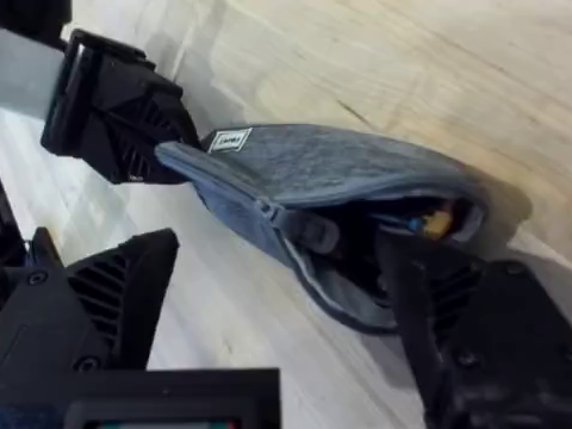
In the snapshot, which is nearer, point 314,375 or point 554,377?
point 554,377

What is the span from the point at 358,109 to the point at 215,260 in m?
0.178

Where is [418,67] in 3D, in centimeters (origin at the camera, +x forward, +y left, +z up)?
(27.0, -8.2, 9.1)

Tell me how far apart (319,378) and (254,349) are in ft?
0.207

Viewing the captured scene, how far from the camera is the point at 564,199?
0.710 ft

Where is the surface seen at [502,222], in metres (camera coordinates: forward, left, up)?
(0.234, -0.114, -0.004)

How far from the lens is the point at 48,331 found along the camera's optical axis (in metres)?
0.118

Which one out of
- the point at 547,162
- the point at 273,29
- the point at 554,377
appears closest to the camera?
the point at 554,377

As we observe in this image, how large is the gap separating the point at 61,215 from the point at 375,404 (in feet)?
1.631

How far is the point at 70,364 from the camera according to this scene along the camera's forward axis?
0.351 feet

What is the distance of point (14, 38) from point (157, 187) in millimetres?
179

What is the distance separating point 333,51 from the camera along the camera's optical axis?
1.025 feet

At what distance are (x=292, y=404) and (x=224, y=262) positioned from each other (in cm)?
12.5

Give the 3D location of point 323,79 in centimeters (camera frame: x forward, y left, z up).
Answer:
(31.6, -2.7, 9.9)

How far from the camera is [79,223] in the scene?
55.3cm

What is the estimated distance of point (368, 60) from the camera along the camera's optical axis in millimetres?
294

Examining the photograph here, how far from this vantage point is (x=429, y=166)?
0.199 metres

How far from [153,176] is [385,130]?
0.177m

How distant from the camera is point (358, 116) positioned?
11.62 inches

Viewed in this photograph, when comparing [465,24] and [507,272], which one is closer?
[507,272]

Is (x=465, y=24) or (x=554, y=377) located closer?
(x=554, y=377)

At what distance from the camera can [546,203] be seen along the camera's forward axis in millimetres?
221

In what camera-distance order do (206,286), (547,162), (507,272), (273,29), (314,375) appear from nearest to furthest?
(507,272), (547,162), (314,375), (273,29), (206,286)
